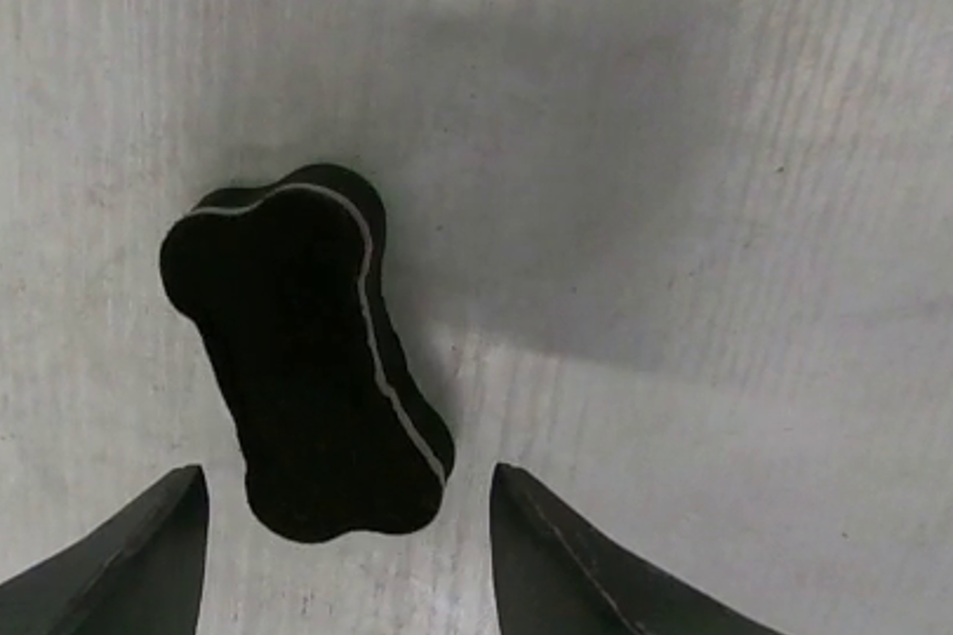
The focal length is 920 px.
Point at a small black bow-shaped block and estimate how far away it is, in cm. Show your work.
Location: (304, 353)
Edges: (256, 188), (357, 531)
Apparent size = √((357 - 256)² + (531 - 188)²) = 358 px
Physical size ≈ 6.9 cm
Depth = focal length · physical size / apparent size = 920 · 6.9 / 358 = 17.7 cm
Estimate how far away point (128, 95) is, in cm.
17.3
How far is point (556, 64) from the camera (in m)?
0.152
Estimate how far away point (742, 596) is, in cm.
18.5
